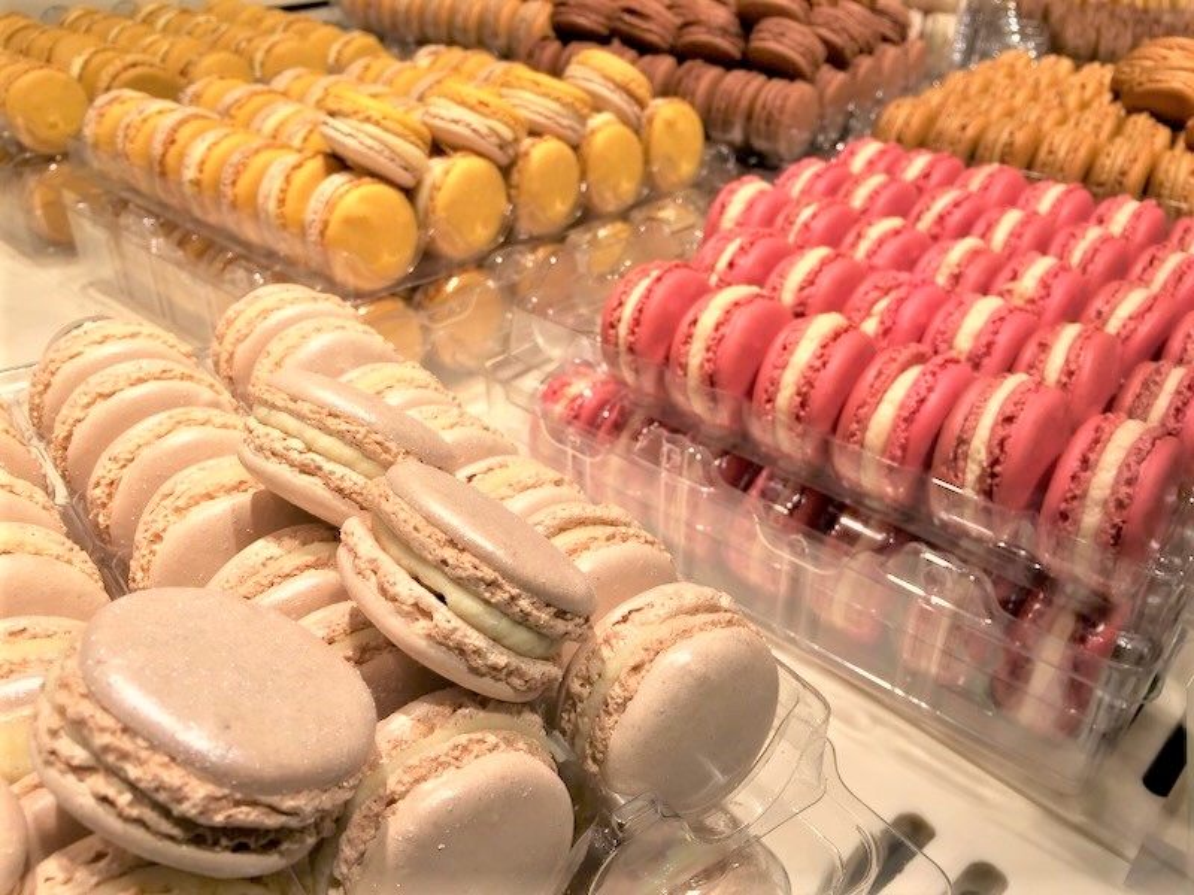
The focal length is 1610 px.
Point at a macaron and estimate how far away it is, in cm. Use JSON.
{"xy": [203, 731], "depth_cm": 23.8}
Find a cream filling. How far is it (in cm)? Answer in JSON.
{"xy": [464, 600], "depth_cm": 27.3}
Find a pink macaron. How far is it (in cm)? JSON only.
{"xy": [1111, 497], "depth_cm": 36.2}
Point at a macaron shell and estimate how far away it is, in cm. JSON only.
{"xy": [694, 719], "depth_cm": 29.4}
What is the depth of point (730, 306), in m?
0.43
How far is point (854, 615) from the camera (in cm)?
38.9
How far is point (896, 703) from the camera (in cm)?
38.5
